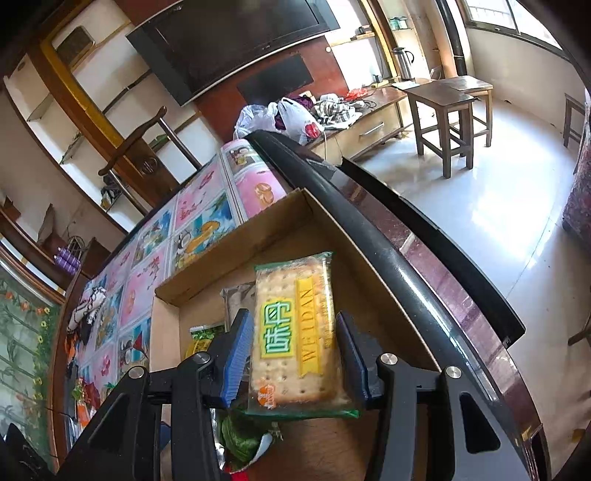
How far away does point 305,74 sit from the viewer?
49.11 inches

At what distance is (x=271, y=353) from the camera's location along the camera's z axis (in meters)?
0.111

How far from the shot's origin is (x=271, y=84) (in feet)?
3.991

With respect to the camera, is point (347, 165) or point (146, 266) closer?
point (347, 165)

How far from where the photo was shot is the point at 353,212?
21.1 centimetres

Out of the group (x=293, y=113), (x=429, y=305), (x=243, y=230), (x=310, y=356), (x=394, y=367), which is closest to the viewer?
(x=394, y=367)

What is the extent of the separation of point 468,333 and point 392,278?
0.073 metres

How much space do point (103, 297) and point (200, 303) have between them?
399 millimetres

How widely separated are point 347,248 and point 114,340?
407 millimetres

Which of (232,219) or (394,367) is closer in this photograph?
(394,367)

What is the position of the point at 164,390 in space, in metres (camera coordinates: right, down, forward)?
(-0.048, 0.050, 0.064)

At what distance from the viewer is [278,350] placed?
0.365 feet

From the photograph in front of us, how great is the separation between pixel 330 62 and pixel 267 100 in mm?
611

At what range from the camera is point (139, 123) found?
102.6 centimetres

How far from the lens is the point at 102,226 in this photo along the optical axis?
1.302m

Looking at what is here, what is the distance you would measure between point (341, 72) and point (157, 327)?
1948mm

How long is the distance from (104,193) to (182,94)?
818 mm

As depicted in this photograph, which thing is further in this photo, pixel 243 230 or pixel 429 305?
pixel 243 230

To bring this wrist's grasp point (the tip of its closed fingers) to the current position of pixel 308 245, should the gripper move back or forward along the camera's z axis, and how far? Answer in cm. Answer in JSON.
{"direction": "forward", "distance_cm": 7.5}

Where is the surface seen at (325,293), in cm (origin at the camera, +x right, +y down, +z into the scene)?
(1.9, 2.1, 12.6)

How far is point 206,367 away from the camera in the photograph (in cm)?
7.4

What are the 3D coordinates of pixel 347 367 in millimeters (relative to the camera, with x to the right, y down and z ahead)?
(24, 50, 90)

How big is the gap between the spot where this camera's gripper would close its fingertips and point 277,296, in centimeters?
1.6

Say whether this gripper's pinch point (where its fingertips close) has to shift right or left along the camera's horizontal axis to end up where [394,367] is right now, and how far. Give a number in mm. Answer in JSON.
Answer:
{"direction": "right", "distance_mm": 37}

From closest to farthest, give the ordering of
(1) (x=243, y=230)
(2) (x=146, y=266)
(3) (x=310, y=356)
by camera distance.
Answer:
(3) (x=310, y=356) → (1) (x=243, y=230) → (2) (x=146, y=266)

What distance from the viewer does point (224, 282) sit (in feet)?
0.754

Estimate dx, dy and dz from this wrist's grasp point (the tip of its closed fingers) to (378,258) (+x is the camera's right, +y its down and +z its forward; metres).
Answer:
(0.067, -0.034, 0.041)
